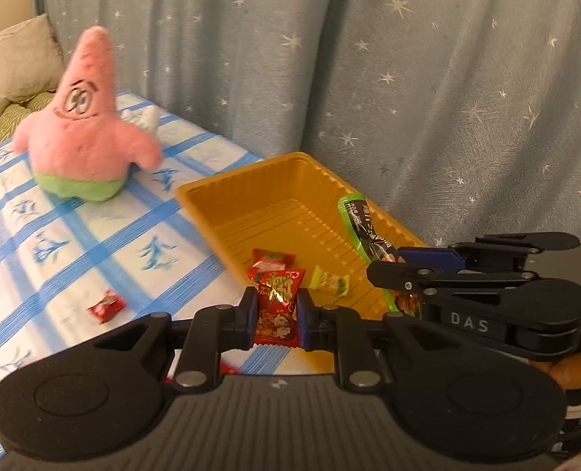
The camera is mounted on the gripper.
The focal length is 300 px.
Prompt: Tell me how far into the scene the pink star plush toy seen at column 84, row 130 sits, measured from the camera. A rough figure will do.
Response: 28 cm

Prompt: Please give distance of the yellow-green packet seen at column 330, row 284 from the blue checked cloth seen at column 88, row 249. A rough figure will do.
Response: 31 cm

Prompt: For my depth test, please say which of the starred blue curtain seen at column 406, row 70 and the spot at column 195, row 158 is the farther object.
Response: the spot at column 195, row 158

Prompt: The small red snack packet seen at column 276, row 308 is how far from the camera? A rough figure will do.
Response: 14 cm

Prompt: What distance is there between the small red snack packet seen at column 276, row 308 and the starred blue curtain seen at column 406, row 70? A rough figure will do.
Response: 41 cm

